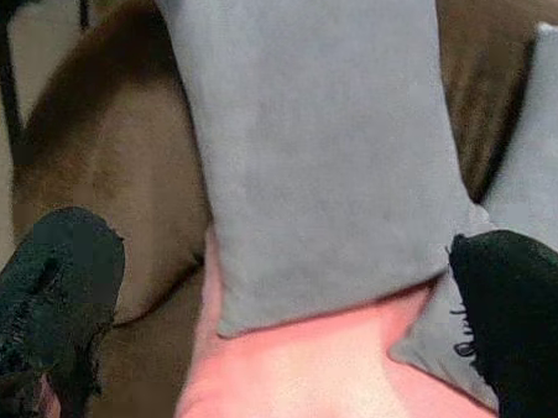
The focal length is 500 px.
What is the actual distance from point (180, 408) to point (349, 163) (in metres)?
0.259

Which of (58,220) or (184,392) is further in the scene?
(184,392)

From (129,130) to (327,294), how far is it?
24.7 cm

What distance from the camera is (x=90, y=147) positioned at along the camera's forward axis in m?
0.465

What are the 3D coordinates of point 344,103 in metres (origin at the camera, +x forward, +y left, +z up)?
(0.447, -0.057, 0.093)

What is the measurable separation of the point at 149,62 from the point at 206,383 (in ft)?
0.989

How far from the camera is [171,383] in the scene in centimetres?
51.2

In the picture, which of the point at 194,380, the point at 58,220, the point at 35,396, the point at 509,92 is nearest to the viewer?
the point at 35,396

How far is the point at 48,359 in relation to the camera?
66 millimetres

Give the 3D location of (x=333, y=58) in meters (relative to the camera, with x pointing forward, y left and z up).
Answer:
(0.436, -0.046, 0.130)

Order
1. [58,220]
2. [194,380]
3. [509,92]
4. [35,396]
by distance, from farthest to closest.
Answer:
1. [509,92]
2. [194,380]
3. [58,220]
4. [35,396]

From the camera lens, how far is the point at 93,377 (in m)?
0.078

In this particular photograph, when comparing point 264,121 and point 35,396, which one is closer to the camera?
point 35,396

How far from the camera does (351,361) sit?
0.453 metres

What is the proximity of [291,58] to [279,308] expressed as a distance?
0.741ft

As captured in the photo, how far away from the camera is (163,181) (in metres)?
0.521

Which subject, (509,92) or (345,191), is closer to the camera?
(345,191)

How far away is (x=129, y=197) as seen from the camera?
19.47 inches

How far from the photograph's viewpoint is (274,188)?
1.506ft

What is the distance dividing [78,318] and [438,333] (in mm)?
433

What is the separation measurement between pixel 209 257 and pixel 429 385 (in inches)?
9.24

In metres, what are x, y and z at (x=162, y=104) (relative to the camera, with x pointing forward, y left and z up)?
(0.492, 0.116, 0.104)

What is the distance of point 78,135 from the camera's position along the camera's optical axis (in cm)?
46.3
